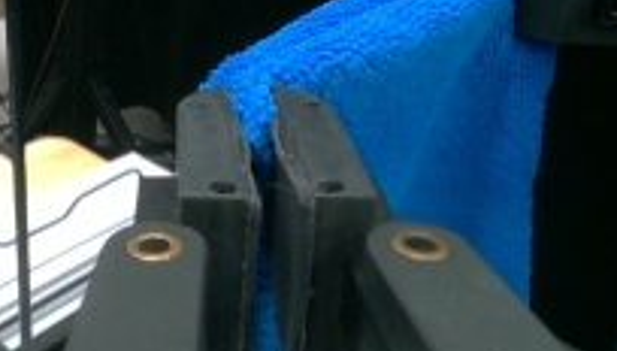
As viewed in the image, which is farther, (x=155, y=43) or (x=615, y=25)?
(x=155, y=43)

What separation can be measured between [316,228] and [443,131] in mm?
125

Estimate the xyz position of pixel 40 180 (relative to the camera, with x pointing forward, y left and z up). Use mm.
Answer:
(546, 233, -6)

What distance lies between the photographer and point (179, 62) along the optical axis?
1500 mm

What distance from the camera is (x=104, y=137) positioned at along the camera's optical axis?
60.20 inches

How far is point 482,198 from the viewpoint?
0.213 metres

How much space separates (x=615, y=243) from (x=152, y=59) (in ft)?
3.314

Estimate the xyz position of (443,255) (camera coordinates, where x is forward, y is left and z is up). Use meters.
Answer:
(0.063, -0.012, -0.007)

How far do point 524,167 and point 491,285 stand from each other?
0.541ft

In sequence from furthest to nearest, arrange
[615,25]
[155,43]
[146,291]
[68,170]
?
[155,43]
[68,170]
[615,25]
[146,291]

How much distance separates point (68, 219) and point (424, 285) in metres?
0.468

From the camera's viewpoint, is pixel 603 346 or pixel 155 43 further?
pixel 155 43

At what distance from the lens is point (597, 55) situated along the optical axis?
1055mm

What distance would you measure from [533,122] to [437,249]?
0.525 feet

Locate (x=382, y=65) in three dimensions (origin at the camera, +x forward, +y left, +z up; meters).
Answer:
(0.150, -0.016, 0.025)

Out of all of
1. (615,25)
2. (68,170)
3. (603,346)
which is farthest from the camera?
(603,346)

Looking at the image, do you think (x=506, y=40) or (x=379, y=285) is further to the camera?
(x=506, y=40)

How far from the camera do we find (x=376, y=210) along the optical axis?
0.070 metres

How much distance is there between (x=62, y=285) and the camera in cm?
42.3

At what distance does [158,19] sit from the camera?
1.487 m

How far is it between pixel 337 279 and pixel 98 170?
1.682 feet

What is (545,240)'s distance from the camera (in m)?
1.229

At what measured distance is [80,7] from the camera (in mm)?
1309
